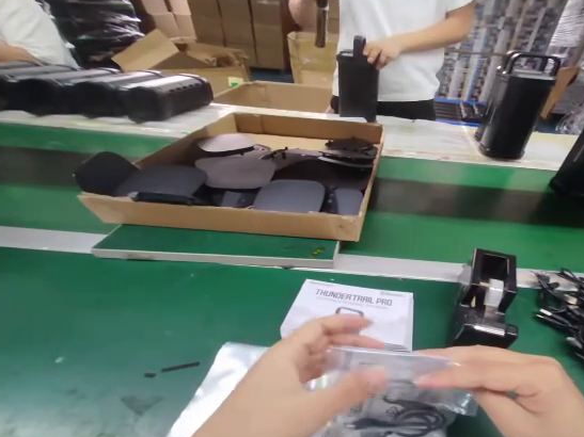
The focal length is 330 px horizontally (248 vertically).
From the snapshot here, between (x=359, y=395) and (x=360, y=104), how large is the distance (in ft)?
2.827

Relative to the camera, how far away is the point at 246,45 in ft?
14.466

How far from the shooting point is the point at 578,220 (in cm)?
59.1

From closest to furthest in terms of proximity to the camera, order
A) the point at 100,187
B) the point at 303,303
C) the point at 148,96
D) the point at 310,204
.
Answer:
1. the point at 303,303
2. the point at 310,204
3. the point at 100,187
4. the point at 148,96

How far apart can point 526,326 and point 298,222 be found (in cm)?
31.3

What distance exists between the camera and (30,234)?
0.606 metres

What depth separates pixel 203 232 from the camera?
49.4cm

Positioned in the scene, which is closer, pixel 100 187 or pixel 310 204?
pixel 310 204

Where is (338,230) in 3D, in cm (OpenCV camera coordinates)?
(6.0, 2.0, 43.1)

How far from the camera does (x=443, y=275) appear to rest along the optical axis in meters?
0.396

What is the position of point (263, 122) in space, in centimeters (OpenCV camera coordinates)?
(-5.5, -28.7, 80.4)

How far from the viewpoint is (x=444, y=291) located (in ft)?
1.221

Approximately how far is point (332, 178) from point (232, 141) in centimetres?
29.6

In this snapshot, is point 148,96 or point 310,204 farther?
point 148,96

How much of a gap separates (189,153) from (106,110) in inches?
18.45

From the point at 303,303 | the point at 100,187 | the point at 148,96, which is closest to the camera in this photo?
the point at 303,303

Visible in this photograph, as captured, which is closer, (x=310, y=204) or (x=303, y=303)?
(x=303, y=303)

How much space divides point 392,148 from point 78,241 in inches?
24.18

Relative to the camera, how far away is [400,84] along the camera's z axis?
0.869 m

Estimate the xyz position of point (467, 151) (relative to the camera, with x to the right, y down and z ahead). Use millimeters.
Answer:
(424, -222, 742)

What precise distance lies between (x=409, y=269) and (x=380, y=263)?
4.3 cm

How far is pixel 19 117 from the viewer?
1.009 meters

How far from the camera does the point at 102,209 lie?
505mm
